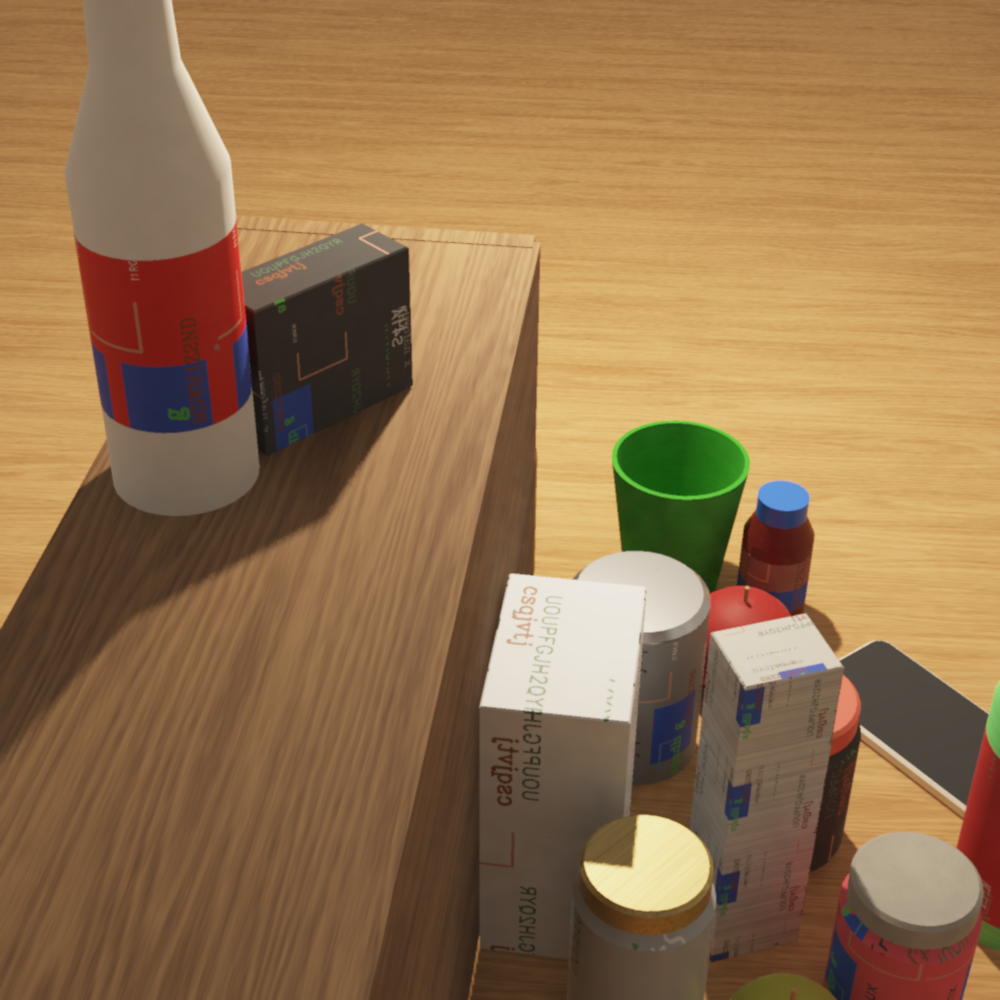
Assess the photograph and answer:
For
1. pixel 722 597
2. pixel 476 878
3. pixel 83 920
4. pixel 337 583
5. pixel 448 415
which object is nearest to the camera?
pixel 83 920

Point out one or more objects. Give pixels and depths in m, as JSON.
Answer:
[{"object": "bottle", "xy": [778, 545], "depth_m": 0.983}, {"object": "phone", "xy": [917, 721], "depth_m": 0.947}]

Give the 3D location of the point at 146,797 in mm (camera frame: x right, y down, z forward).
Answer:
(-116, 97, 554)

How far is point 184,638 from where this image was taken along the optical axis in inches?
24.34

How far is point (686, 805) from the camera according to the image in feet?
2.970

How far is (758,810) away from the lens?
2.507 ft

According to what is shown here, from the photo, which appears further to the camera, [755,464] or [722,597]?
[755,464]

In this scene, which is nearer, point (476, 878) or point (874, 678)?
point (476, 878)

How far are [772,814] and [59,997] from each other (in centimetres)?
37.5

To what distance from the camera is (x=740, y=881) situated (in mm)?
791

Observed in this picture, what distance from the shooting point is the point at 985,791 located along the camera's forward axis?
792 mm

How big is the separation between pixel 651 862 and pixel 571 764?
0.057 m

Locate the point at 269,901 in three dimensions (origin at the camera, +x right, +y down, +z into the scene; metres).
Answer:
(-0.071, 0.123, 0.520)

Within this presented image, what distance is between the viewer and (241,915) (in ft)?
1.691

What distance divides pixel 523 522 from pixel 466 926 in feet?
0.748

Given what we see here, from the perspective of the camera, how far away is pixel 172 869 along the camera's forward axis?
0.530m

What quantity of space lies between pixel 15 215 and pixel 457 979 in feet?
3.062

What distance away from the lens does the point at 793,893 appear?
2.652 feet
